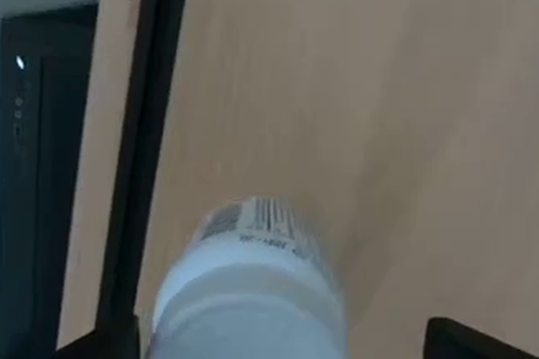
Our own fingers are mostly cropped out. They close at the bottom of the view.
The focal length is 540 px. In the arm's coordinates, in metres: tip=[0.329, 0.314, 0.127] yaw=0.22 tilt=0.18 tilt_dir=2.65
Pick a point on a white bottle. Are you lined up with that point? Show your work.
White bottle: at (246, 341)
Going straight down, the gripper lands at: (295, 345)
Gap right in the picture ≈ -0.010 m
Gap up in the picture ≈ 0.002 m
Picture right, in the arm's axes = (cos(yaw), sin(yaw)) = (cos(0.22), sin(0.22)) = (0.976, 0.218)
Picture up, in the arm's axes = (-sin(yaw), cos(yaw)) = (-0.218, 0.976)
Move = gap right × picture right + gap up × picture up = -0.010 × (0.976, 0.218) + 0.002 × (-0.218, 0.976) = (-0.010, 0.000) m
Target = tip + move = (0.329, 0.314) + (-0.010, 0.000) = (0.319, 0.314) m
Length of the move = √((-0.010)² + 0.000²) = 0.010 m
Lined up (within 0.02 m)? 0.010 < 0.02, so yes
